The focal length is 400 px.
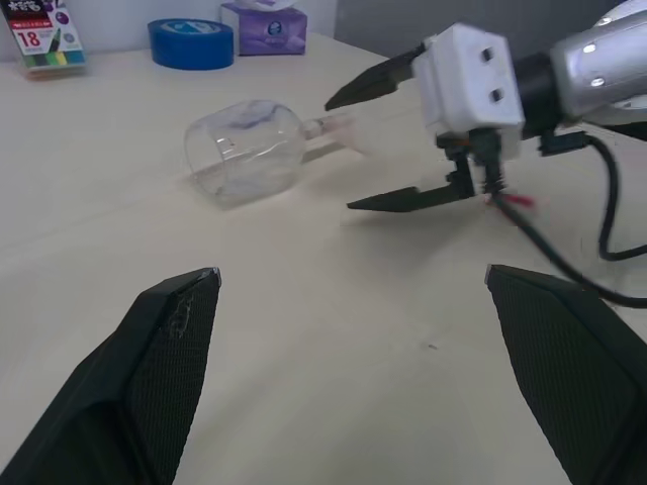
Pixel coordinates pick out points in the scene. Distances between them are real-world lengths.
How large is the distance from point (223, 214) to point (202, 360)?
22.1cm

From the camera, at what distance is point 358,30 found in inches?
33.25

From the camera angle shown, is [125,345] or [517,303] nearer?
[125,345]

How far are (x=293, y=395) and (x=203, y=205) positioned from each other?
175mm

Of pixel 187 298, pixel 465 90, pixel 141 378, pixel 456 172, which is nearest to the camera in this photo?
pixel 141 378

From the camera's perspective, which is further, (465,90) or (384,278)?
(384,278)

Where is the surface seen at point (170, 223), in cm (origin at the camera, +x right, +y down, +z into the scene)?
(-11.0, -1.4, 28.5)

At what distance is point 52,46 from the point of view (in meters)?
0.46

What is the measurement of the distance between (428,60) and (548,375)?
174 millimetres

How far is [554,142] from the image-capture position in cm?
23.2

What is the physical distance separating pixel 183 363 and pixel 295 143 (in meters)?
0.26

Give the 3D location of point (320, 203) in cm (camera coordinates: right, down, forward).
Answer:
(-0.3, -3.2, 32.0)

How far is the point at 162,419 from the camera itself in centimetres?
6.7

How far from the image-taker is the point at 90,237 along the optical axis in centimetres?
26.4

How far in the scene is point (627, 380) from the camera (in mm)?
59

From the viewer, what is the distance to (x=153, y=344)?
0.07 meters

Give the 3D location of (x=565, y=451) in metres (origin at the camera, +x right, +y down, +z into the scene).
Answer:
(0.044, 0.038, 0.072)

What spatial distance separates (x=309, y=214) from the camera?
0.31m

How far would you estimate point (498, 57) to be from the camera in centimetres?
20.1

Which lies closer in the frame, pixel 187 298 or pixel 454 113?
pixel 187 298

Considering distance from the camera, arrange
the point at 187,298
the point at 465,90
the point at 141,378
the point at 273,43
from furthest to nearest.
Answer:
the point at 273,43
the point at 465,90
the point at 187,298
the point at 141,378

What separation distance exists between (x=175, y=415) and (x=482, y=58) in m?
0.20

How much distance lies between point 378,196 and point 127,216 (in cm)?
17.9
